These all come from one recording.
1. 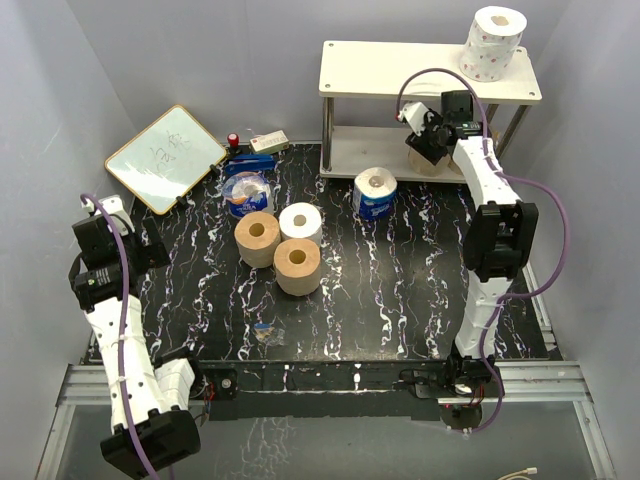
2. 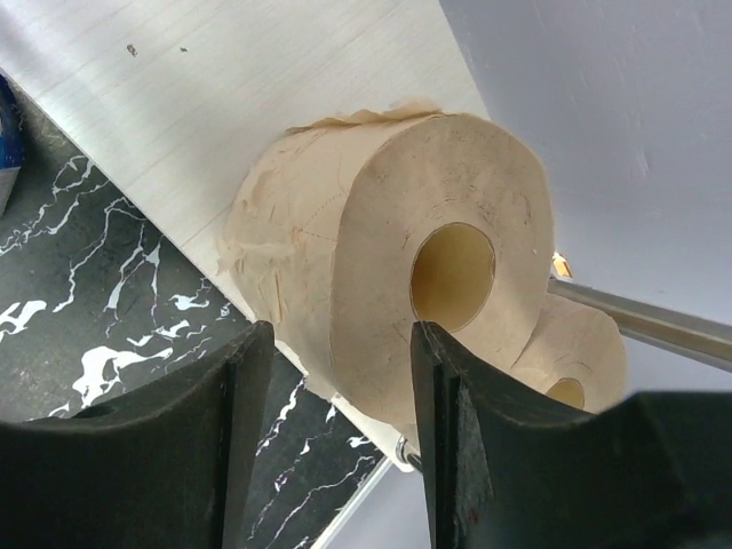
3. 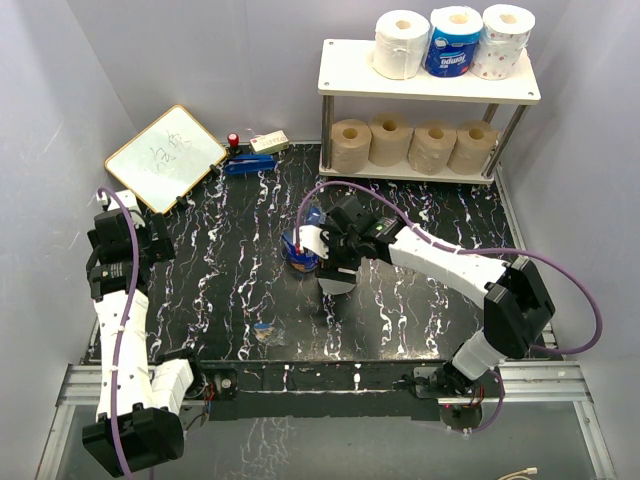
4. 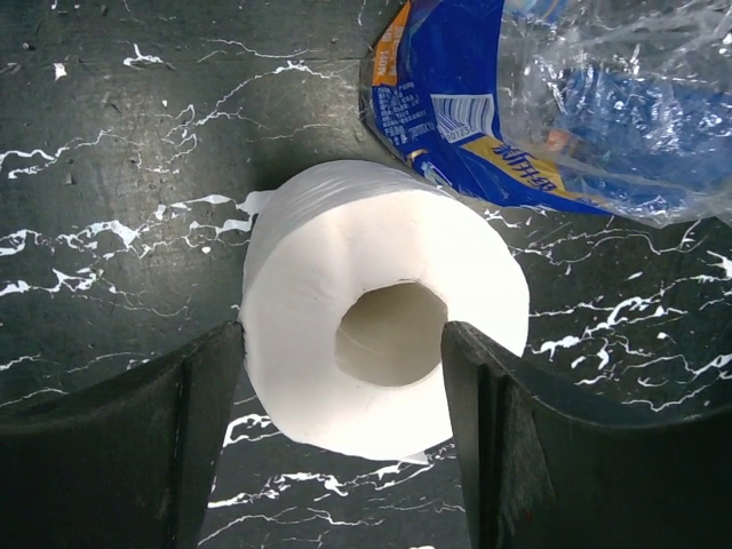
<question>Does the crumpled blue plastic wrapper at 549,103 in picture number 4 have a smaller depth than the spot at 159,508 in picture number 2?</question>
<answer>No</answer>
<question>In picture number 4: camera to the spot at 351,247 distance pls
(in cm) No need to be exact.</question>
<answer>14cm</answer>
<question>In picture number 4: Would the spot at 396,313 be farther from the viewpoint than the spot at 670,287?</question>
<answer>No</answer>
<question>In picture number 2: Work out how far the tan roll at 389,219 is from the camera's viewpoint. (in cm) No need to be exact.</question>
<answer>14cm</answer>
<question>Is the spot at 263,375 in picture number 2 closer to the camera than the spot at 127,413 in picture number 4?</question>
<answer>No</answer>
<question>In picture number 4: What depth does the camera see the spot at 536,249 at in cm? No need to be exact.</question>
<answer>27cm</answer>
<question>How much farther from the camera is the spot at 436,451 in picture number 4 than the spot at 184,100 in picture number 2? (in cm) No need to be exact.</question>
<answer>11cm</answer>
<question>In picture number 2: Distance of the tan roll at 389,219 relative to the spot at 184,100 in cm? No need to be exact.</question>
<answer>12cm</answer>
